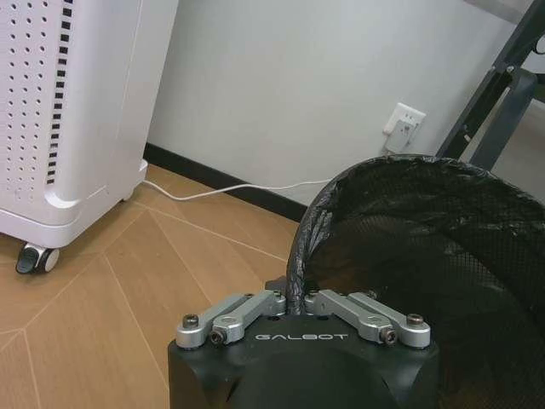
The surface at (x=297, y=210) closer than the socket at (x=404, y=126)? no
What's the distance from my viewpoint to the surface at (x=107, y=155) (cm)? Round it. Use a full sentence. The distance from the camera to the surface at (x=107, y=155) is 55 cm.
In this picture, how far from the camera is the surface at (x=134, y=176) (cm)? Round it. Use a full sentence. The estimated depth of the surface at (x=134, y=176) from the camera is 72 cm.
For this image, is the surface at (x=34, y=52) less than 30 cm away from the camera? no
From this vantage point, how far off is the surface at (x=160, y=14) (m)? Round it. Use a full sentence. From the viewpoint of this photo, the surface at (x=160, y=14) is 0.54 m away.
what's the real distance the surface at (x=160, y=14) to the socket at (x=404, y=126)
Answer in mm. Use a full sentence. The surface at (x=160, y=14) and the socket at (x=404, y=126) sit about 629 mm from each other.
